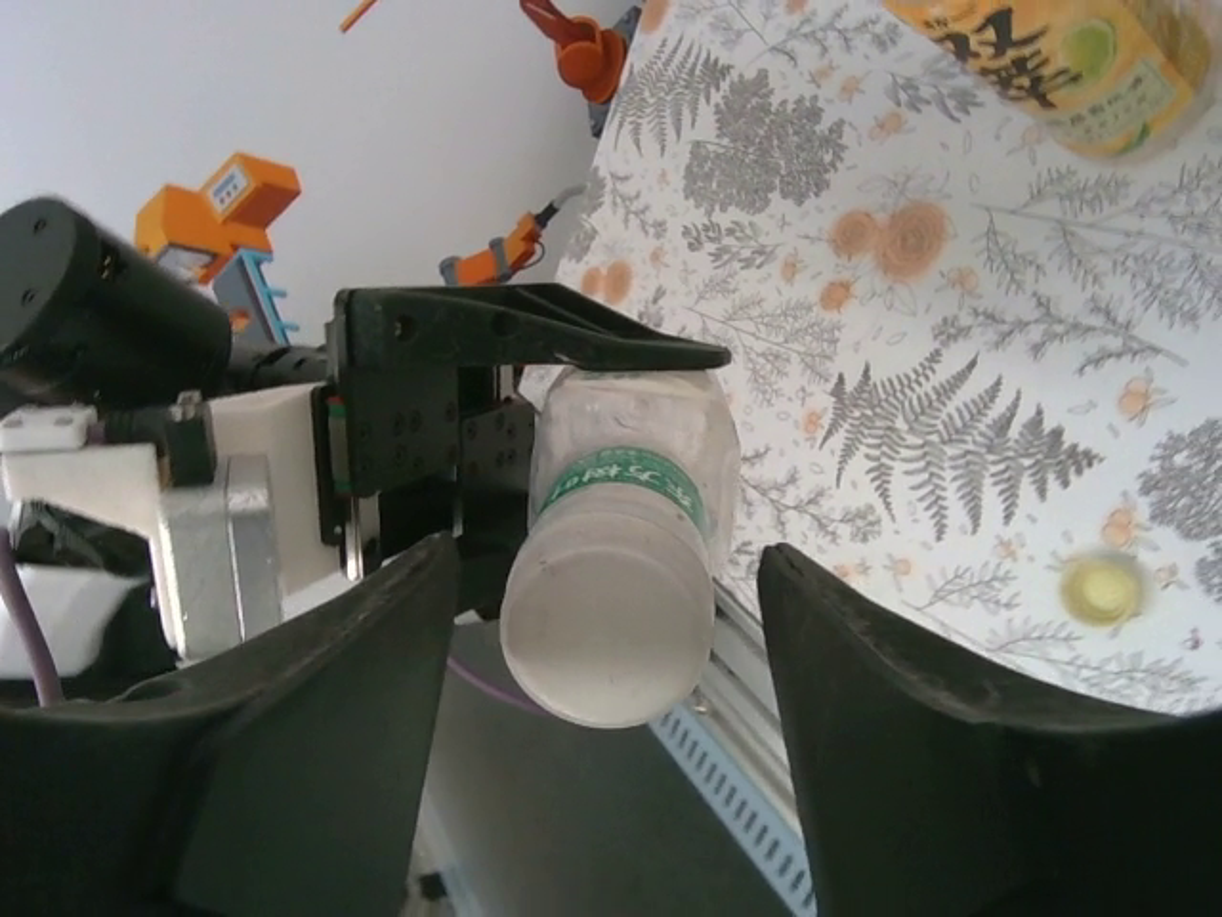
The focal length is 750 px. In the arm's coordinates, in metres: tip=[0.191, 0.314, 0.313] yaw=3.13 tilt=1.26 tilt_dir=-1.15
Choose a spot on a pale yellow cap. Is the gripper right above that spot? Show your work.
Pale yellow cap: at (1102, 589)
Spot straight below the gripper: (605, 552)
Error right in the image ≈ -0.021 m, after correcting for the viewing angle (in raw pixels, the point is right of the landing spot)
Error up in the image ≈ -0.006 m
Image right, in the arm's axes = (cos(yaw), sin(yaw)) = (cos(3.13), sin(3.13)) = (-1.000, 0.012)
Image up, in the arm's axes = (-sin(yaw), cos(yaw)) = (-0.012, -1.000)
Move = error right × image right + error up × image up = -0.021 × (-1.000, 0.012) + (-0.006) × (-0.012, -1.000) = (0.021, 0.006) m
Target = tip + move = (0.191, 0.314) + (0.021, 0.006) = (0.212, 0.320) m
Length of the move = √(0.021² + 0.006²) = 0.022 m
Lined up (within 0.02 m)? 0.022 ≥ 0.02, so no
